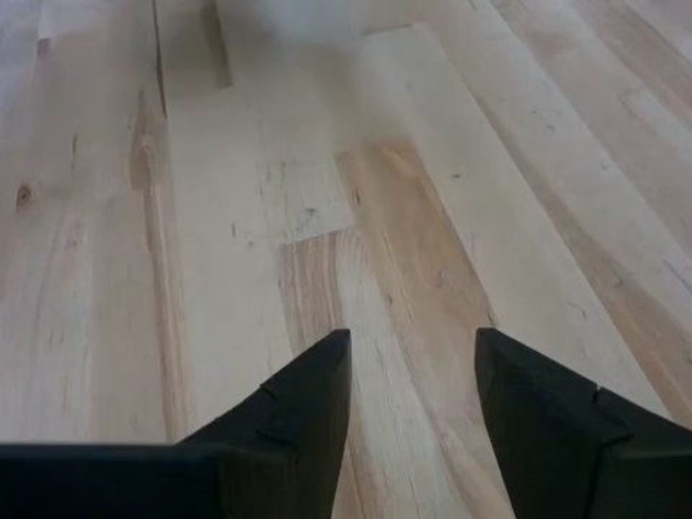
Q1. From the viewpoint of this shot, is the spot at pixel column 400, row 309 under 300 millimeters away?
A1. Yes

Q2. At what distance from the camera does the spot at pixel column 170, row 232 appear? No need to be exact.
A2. The spot at pixel column 170, row 232 sits about 240 millimeters away.

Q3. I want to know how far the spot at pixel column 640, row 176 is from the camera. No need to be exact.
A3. 218 millimeters or so.

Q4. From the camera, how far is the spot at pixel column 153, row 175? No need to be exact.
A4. 262 millimeters from the camera.

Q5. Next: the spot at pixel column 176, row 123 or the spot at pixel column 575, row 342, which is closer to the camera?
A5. The spot at pixel column 575, row 342 sits closer.

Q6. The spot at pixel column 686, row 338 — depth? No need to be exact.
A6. Maybe 177 millimeters.

